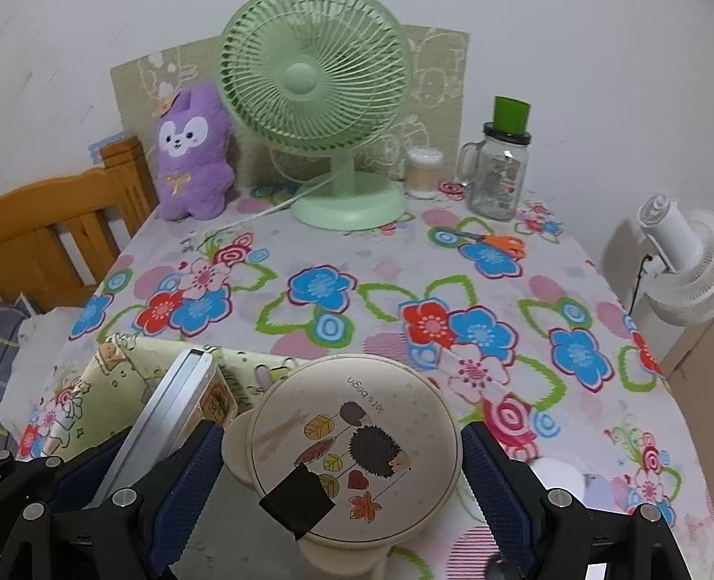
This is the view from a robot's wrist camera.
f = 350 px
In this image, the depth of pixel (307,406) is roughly 117 millimetres.
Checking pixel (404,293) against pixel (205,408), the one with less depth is pixel (205,408).
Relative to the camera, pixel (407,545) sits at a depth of 185 millimetres.
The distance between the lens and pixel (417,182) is 541 millimetres.
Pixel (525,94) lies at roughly 501 millimetres from the camera.
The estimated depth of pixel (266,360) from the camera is 186 millimetres.
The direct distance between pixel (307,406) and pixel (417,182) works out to 489 millimetres.
